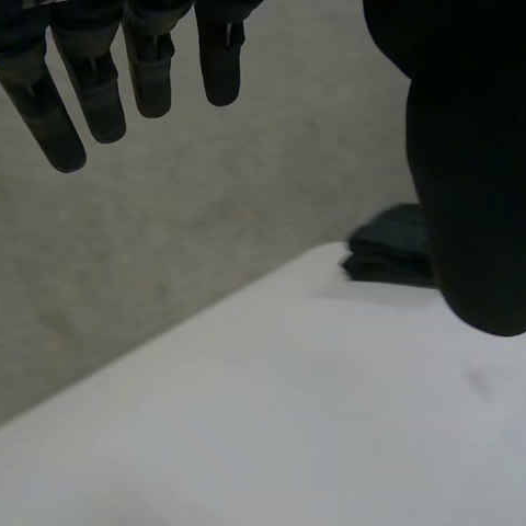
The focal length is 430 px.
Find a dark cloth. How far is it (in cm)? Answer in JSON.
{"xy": [389, 249], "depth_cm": 63.3}
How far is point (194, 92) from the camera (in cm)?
79.1
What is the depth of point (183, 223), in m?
0.784
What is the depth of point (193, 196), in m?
0.796
